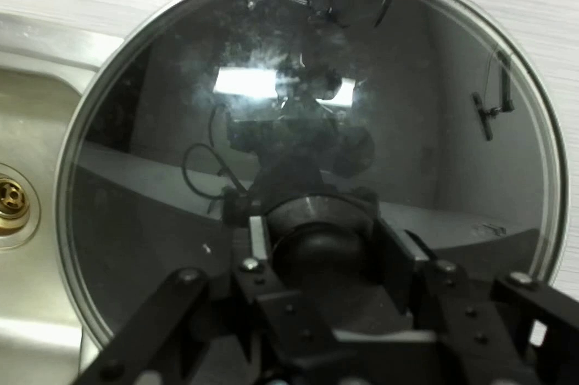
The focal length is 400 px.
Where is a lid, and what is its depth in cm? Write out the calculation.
Location: (273, 102)
Edge pixels: (57, 185), (551, 112)
Span in pixels = √((551 - 57)² + (185 - 112)²) = 499 px
Real span ≈ 23.8 cm
Distance from the camera = focal length · real span / span in pixels = 400 · 23.8 / 499 = 19.1 cm
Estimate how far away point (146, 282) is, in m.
0.210
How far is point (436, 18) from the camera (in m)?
0.177
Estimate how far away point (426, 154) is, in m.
0.193
